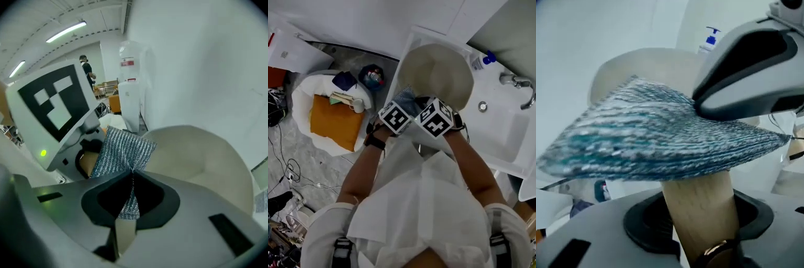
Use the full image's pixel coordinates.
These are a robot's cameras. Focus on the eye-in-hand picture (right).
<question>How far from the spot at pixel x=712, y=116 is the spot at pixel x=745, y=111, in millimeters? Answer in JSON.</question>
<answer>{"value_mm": 31}</answer>
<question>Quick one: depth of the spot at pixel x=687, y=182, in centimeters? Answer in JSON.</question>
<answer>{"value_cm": 5.0}</answer>
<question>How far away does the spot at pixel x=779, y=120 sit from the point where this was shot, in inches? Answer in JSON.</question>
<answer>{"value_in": 11.0}</answer>
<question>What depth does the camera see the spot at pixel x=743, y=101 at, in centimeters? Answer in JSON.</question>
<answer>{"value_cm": 5.6}</answer>
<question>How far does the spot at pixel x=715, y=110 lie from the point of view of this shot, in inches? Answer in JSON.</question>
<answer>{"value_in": 3.0}</answer>
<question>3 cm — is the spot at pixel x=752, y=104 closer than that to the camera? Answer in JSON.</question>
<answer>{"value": false}</answer>
